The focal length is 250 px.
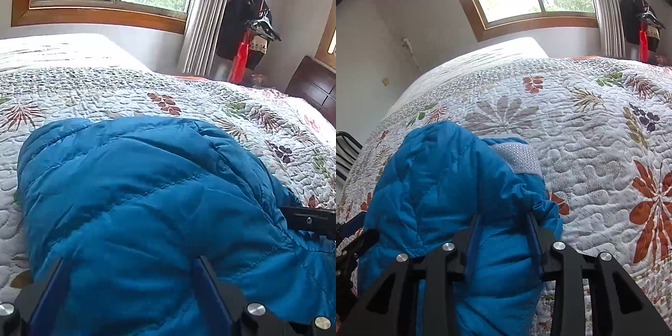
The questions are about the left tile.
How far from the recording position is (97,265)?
107 mm

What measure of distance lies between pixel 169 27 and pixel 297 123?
67.44 inches

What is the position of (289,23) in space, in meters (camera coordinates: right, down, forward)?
(1.354, -1.586, 2.065)

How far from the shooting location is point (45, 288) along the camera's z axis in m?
0.078

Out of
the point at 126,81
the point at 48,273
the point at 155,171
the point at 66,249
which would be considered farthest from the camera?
the point at 126,81

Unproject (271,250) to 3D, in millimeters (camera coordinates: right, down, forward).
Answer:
(65, 47, 135)

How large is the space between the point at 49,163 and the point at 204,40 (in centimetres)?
217.3

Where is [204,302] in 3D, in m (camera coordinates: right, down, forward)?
(0.017, 0.057, 0.094)

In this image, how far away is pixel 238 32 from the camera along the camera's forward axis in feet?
6.599

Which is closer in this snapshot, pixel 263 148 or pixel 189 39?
pixel 263 148

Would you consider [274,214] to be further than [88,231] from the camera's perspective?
Yes

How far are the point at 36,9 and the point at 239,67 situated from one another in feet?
5.874

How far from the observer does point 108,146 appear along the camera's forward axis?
0.164 meters

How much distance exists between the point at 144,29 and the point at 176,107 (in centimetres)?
170.6

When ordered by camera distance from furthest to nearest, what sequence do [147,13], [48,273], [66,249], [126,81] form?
[147,13]
[126,81]
[66,249]
[48,273]

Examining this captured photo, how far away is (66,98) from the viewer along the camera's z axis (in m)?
0.417

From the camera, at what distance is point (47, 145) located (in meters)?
0.189

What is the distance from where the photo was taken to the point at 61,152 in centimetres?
17.5

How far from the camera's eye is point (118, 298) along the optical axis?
3.93 inches

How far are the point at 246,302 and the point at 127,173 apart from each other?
0.096m

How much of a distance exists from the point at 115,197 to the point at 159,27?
2.144 meters

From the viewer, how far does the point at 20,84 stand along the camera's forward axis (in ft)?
1.440

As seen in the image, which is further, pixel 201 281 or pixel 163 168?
pixel 163 168
